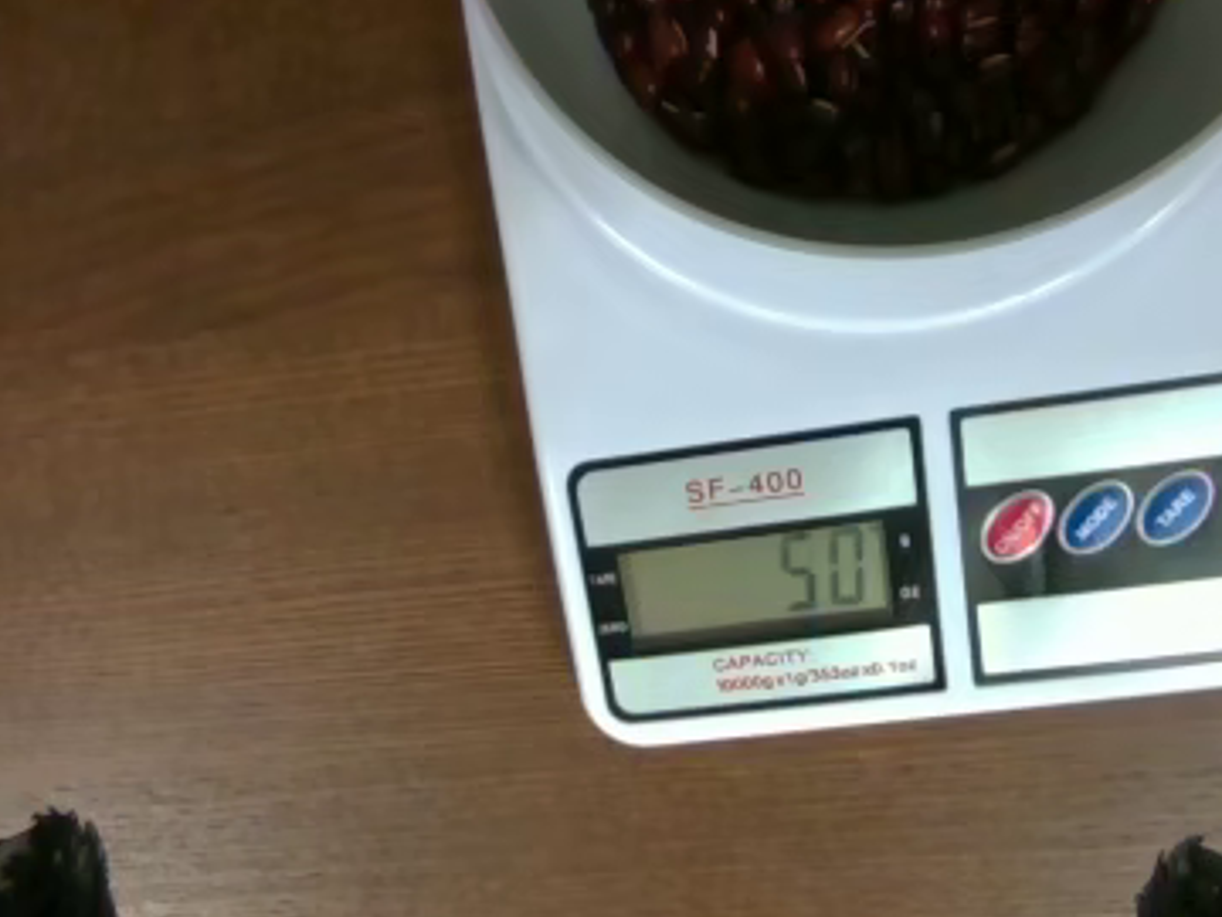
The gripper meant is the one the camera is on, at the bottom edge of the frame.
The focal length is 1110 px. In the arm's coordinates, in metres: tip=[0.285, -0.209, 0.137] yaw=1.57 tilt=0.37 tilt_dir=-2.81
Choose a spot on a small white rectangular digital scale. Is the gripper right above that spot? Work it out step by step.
Small white rectangular digital scale: at (938, 494)
Going straight down, the gripper lands at: (716, 607)
Error right in the image ≈ 0.041 m
Error up in the image ≈ 0.024 m
Image right, in the arm's axes = (cos(yaw), sin(yaw)) = (cos(1.57), sin(1.57)) = (0.001, 1.000)
Image up, in the arm's axes = (-sin(yaw), cos(yaw)) = (-1.000, 0.001)
Move = error right × image right + error up × image up = 0.041 × (0.001, 1.000) + 0.024 × (-1.000, 0.001) = (-0.024, 0.041) m
Target = tip + move = (0.285, -0.209) + (-0.024, 0.041) = (0.261, -0.168) m
Distance to move = √((-0.024)² + 0.041²) = 0.048 m
Lined up (within 0.02 m)? 0.048 ≥ 0.02, so no
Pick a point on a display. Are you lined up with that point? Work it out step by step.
Display: at (789, 575)
Going straight down, the gripper lands at: (716, 607)
Error right in the image ≈ 0.014 m
Error up in the image ≈ 0.007 m
Image right, in the arm's axes = (cos(yaw), sin(yaw)) = (cos(1.57), sin(1.57)) = (0.001, 1.000)
Image up, in the arm's axes = (-sin(yaw), cos(yaw)) = (-1.000, 0.001)
Move = error right × image right + error up × image up = 0.014 × (0.001, 1.000) + 0.007 × (-1.000, 0.001) = (-0.007, 0.014) m
Target = tip + move = (0.285, -0.209) + (-0.007, 0.014) = (0.278, -0.195) m
Distance to move = √((-0.007)² + 0.014²) = 0.016 m
Lined up (within 0.02 m)? 0.016 < 0.02, so yes
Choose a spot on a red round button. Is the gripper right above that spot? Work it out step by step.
Red round button: at (1016, 534)
Going straight down, the gripper lands at: (716, 607)
Error right in the image ≈ 0.057 m
Error up in the image ≈ 0.016 m
Image right, in the arm's axes = (cos(yaw), sin(yaw)) = (cos(1.57), sin(1.57)) = (0.001, 1.000)
Image up, in the arm's axes = (-sin(yaw), cos(yaw)) = (-1.000, 0.001)
Move = error right × image right + error up × image up = 0.057 × (0.001, 1.000) + 0.016 × (-1.000, 0.001) = (-0.016, 0.057) m
Target = tip + move = (0.285, -0.209) + (-0.016, 0.057) = (0.269, -0.152) m
Distance to move = √((-0.016)² + 0.057²) = 0.059 m
Lined up (within 0.02 m)? 0.059 ≥ 0.02, so no
